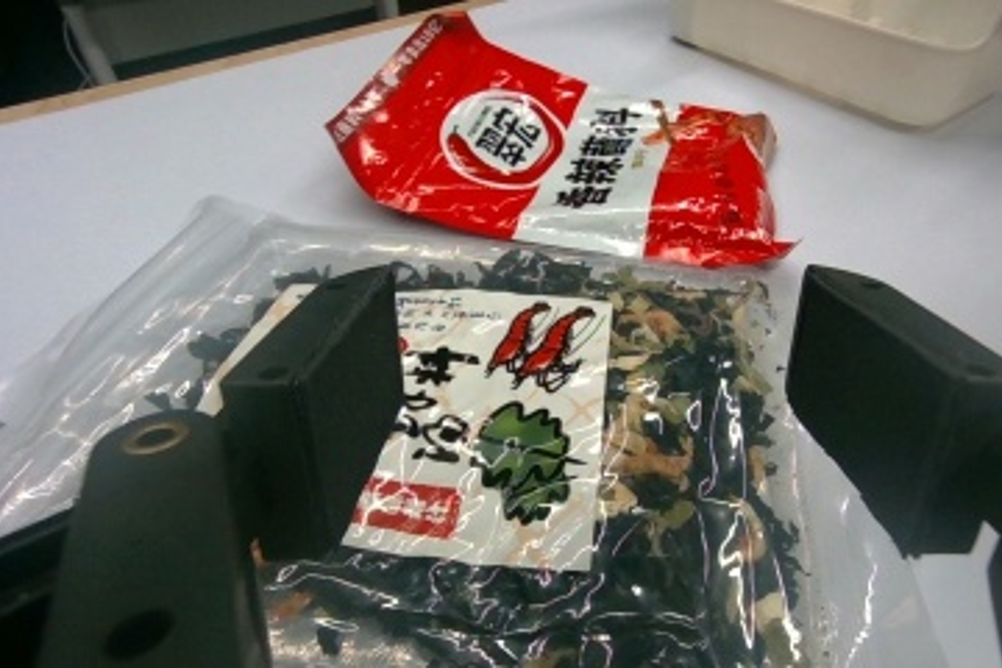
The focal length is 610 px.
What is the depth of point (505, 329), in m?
0.201
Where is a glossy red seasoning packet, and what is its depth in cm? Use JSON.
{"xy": [524, 157], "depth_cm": 31.5}
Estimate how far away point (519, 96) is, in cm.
34.3
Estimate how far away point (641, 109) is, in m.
0.350
